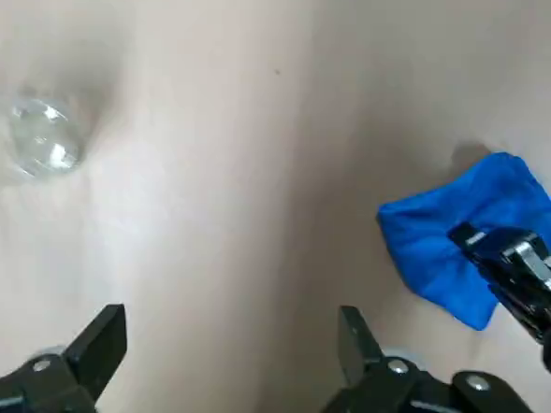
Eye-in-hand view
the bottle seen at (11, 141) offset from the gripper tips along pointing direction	21.1 centimetres.
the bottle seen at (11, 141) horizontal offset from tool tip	23.6 centimetres to the left.
